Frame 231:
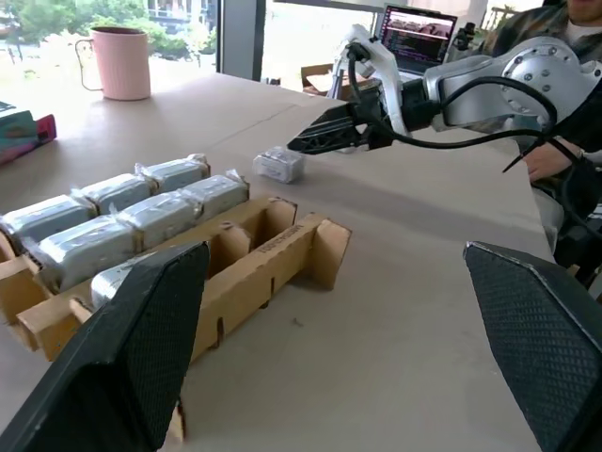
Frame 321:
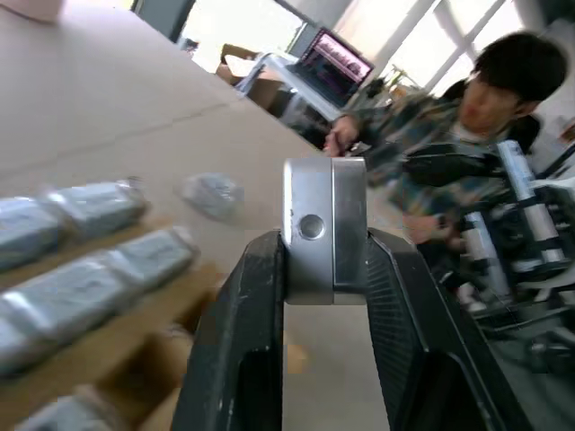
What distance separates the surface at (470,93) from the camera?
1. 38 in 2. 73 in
1.
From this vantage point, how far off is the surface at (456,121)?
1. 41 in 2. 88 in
1.
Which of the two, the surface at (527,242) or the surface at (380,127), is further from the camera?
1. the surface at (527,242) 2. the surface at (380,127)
2.
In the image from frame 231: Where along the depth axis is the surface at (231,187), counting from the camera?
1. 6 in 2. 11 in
2.
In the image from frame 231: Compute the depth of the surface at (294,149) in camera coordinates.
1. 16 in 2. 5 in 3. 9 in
1.
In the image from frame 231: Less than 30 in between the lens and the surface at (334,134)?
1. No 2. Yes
2.
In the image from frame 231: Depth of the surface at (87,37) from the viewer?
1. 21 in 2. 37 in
1.
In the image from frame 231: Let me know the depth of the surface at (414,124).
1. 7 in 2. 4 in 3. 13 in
3.
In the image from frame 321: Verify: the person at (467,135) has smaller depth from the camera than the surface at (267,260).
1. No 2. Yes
1.
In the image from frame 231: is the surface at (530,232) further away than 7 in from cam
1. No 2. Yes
2.
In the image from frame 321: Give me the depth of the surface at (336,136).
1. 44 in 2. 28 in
1.
